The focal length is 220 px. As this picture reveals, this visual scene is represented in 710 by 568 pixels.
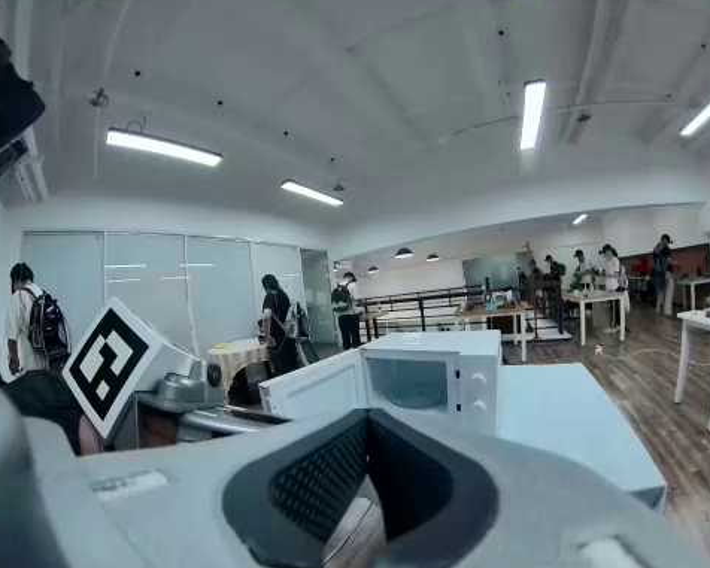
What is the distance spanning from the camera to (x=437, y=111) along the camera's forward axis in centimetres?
257.3

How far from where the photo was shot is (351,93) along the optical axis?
7.544 ft

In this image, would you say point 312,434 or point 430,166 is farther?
point 430,166

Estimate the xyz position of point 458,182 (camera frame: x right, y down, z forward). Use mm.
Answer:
(1818, -1832, 3589)

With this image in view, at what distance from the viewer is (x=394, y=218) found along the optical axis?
169.44 inches

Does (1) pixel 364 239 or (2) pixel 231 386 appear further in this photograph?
(1) pixel 364 239

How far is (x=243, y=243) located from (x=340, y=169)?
2202 millimetres

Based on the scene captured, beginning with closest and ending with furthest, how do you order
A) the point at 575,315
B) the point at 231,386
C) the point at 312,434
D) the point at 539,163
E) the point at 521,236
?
1. the point at 312,434
2. the point at 231,386
3. the point at 539,163
4. the point at 575,315
5. the point at 521,236

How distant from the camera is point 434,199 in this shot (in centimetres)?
385.4

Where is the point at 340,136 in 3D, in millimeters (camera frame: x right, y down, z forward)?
(-240, -2245, 3099)

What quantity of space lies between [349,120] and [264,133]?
1.187 meters

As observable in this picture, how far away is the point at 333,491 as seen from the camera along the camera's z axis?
7.0 centimetres

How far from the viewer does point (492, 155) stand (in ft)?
10.412

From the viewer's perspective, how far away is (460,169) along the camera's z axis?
3534 millimetres

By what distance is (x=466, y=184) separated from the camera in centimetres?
352.3

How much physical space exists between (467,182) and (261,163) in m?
3.434

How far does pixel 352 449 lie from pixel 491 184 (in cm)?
436.7

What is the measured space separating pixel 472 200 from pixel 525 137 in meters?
1.607

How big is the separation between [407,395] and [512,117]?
150.50 inches

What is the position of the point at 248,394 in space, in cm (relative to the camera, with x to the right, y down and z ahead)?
(-133.0, 133.9, 246.4)

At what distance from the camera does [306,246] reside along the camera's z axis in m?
4.533

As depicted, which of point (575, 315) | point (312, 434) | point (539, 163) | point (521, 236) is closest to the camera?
point (312, 434)

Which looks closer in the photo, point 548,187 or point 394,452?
point 394,452
